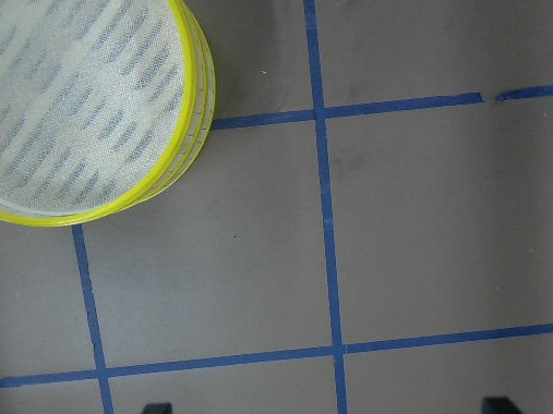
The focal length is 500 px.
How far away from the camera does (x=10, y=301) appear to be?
507 millimetres

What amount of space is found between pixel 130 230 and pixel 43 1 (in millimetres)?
211

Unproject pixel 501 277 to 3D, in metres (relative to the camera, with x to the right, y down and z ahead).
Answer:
(0.225, 0.070, 0.496)

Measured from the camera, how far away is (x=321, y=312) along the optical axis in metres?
0.50

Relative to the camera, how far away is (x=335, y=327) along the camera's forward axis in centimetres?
50.7

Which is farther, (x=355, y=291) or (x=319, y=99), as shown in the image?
(x=355, y=291)

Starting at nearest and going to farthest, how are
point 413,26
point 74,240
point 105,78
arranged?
point 105,78
point 413,26
point 74,240

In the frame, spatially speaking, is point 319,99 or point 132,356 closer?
point 319,99

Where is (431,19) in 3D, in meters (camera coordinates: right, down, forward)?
(0.140, -0.170, 0.457)

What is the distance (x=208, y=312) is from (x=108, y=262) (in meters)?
0.11

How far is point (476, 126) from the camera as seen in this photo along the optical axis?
0.47 m

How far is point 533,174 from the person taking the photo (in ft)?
1.57

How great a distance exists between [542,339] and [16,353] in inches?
21.20

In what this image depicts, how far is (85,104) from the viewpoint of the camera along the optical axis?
38.8 cm

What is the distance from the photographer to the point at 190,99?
0.34 metres

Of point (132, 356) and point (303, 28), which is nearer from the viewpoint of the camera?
point (303, 28)

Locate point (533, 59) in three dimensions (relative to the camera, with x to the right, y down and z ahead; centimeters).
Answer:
(23.7, -13.6, 46.1)

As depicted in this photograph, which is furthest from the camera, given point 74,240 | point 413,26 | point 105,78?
point 74,240

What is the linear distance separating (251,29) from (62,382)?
400 mm

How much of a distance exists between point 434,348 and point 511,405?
1.304 feet

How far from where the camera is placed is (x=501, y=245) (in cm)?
49.1

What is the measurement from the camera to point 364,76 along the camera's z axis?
466 millimetres

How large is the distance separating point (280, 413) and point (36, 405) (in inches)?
10.04
